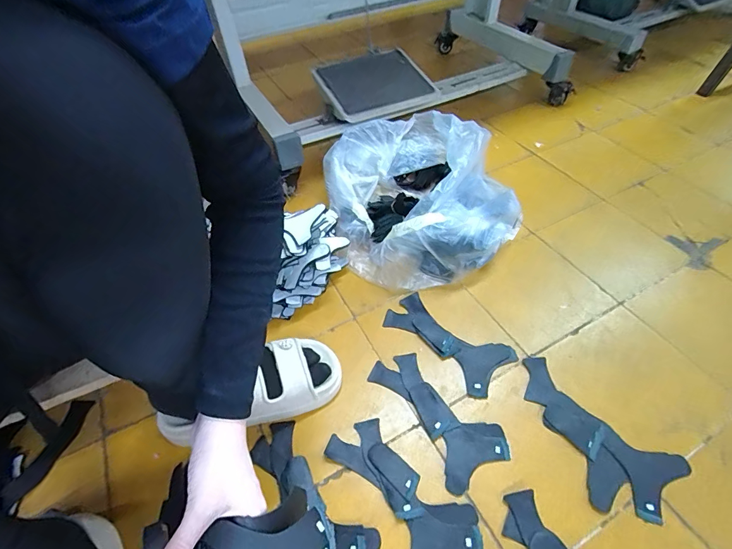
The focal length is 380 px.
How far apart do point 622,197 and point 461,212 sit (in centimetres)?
37.6

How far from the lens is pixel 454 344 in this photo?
0.59 m

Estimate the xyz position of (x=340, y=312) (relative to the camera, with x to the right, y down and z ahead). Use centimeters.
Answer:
(-4.4, 6.5, 65.4)

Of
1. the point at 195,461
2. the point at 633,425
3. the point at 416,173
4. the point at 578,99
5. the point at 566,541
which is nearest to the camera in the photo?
the point at 195,461

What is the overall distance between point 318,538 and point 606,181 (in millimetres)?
814

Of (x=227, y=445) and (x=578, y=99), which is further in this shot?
(x=578, y=99)

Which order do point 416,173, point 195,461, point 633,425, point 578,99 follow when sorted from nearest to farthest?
point 195,461 → point 633,425 → point 416,173 → point 578,99

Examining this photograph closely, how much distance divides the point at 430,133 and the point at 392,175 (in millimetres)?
117

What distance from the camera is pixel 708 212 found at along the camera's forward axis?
71.3cm

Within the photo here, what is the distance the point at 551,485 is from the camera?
1.535 ft

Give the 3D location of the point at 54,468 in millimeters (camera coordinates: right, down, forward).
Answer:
(-420, 262, 518)

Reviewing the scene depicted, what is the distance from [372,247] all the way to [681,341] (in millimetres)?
504

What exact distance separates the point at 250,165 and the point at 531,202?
0.65 metres

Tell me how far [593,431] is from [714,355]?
0.782 feet

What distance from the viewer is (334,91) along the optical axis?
0.89 metres

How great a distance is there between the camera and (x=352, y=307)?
0.66 meters

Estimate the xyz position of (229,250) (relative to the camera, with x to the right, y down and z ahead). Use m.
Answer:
(-0.124, -0.022, 0.347)

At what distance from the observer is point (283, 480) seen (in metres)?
0.49

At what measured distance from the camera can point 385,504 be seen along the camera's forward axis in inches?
18.35

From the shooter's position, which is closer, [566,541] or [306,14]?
[566,541]

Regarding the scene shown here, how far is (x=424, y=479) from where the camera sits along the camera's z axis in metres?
0.48

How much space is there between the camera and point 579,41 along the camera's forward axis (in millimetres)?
1083

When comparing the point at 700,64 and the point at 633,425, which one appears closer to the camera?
the point at 633,425
